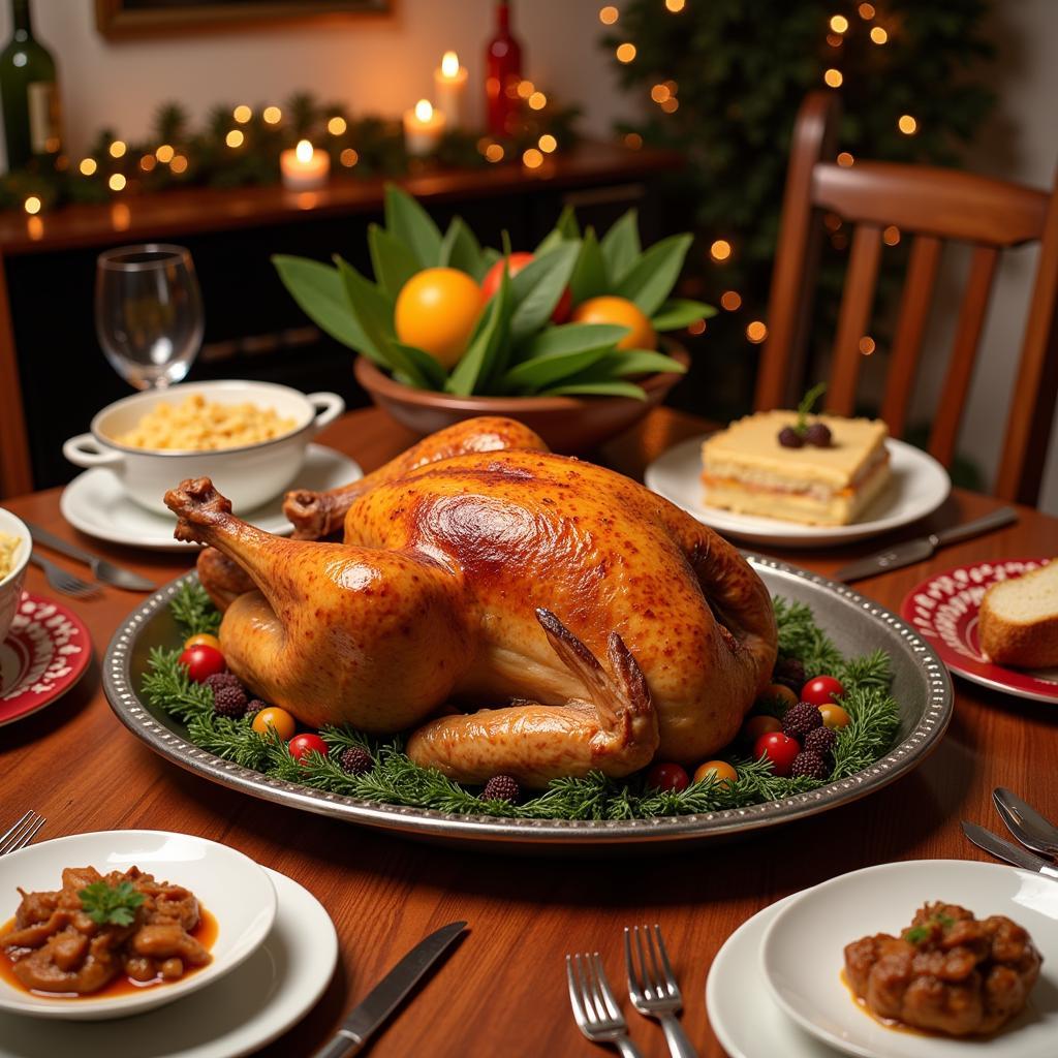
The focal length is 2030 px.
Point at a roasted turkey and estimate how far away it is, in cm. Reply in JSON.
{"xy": [491, 610], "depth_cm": 121.2}
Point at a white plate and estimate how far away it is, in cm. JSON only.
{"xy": [876, 520], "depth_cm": 159.8}
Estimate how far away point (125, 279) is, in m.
1.687
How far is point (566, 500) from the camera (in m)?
1.224
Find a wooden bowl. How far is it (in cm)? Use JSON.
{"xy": [532, 411], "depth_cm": 159.8}
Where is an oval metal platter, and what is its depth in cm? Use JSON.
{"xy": [572, 835], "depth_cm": 111.1}
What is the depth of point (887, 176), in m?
1.967
